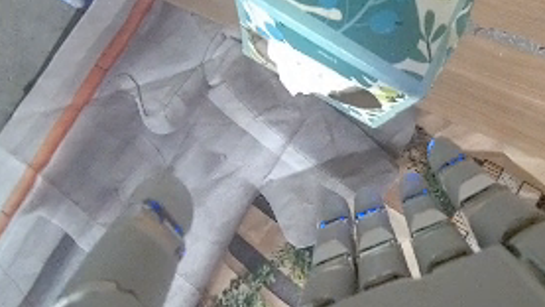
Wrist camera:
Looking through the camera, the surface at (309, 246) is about 63.9 cm away.
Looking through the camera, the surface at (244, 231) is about 74.3 cm away.
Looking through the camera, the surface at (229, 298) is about 69.2 cm away.
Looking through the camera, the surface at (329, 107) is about 72.4 cm away.
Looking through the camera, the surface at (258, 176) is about 76.6 cm away.
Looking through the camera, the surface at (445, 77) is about 49.9 cm away.
